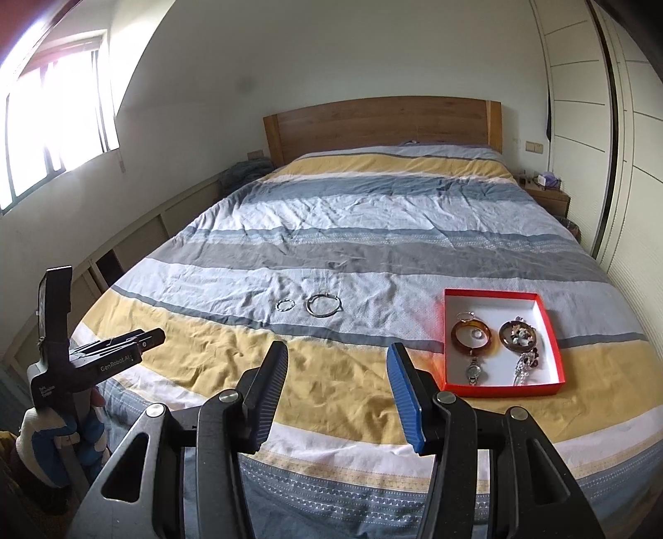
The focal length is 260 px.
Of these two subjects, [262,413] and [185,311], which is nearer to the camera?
[262,413]

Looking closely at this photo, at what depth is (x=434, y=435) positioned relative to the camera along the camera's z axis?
0.07 m

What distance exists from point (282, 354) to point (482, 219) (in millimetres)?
877

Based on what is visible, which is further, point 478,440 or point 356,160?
point 356,160

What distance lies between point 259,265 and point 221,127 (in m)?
1.92

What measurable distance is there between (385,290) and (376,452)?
0.33 metres

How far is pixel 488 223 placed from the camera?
2.405 feet

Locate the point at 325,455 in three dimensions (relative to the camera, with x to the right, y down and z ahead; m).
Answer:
(-0.015, 0.218, 0.268)

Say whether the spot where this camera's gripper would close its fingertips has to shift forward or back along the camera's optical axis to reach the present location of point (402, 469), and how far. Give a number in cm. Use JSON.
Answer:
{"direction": "forward", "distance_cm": 11.1}

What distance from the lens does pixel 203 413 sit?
63 millimetres

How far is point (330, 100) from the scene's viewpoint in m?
1.59

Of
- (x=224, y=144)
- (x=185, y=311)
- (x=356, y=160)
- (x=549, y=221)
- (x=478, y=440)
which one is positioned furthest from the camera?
(x=224, y=144)

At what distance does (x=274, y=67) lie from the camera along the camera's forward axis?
147.5 centimetres

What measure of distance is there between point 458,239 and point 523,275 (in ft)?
0.74

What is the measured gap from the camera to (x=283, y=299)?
1.804ft

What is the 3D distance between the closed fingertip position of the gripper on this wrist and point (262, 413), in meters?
0.06

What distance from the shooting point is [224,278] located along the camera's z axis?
656 millimetres

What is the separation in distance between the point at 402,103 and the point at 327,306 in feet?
5.60

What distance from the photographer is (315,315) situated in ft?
1.63

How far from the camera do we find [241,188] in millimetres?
1402

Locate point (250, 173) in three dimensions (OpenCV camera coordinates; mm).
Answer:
(-723, -908, 1895)

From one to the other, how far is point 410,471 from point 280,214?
3.218 ft

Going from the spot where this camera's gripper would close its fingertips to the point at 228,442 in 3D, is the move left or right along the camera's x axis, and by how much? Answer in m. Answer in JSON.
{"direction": "left", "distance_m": 0.031}

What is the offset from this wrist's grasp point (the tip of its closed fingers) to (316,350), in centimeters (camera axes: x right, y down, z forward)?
(-3.7, 8.0, 29.8)

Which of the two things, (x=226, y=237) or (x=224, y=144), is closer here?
(x=226, y=237)

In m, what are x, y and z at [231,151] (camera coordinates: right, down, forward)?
(-0.988, -1.223, 2.004)

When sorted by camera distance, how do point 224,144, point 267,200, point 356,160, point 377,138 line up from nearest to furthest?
1. point 267,200
2. point 356,160
3. point 377,138
4. point 224,144
